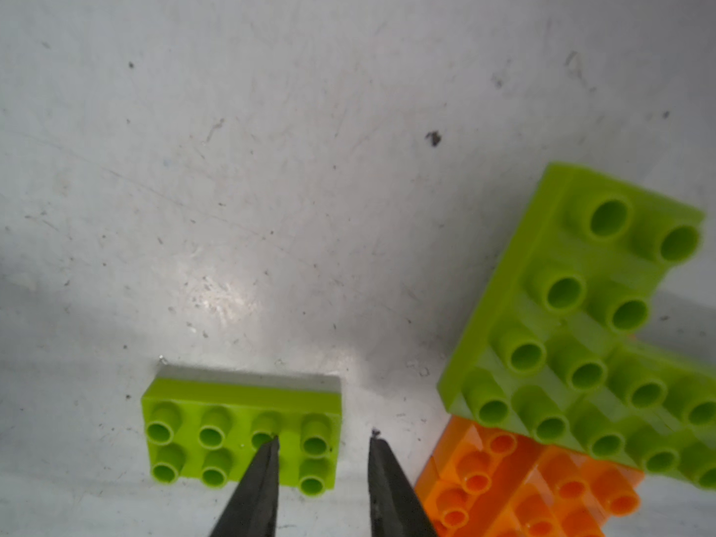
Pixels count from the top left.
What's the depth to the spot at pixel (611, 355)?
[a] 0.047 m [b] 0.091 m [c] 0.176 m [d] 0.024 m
[b] 0.091 m
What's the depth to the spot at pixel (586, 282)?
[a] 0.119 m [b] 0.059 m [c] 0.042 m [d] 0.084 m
[d] 0.084 m
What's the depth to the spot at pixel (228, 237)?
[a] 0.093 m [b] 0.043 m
[a] 0.093 m
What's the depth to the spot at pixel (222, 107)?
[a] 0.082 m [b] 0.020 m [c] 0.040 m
[a] 0.082 m
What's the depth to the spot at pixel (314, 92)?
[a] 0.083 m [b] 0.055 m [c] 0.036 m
[a] 0.083 m
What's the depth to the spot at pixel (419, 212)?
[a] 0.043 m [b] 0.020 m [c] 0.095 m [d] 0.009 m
[c] 0.095 m
